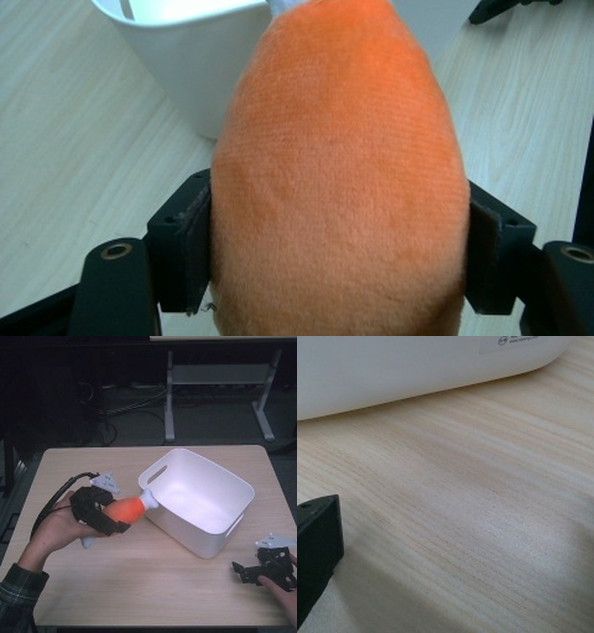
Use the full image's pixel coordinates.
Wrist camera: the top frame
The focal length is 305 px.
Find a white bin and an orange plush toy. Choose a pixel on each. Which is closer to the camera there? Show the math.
White bin: at (189, 77), depth ≈ 16.7 cm
Orange plush toy: at (339, 168), depth ≈ 6.7 cm
Compare the depths: 6.7 < 16.7
Closer to the camera: orange plush toy
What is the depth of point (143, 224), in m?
0.25
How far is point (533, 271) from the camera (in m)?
0.07
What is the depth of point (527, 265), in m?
0.07
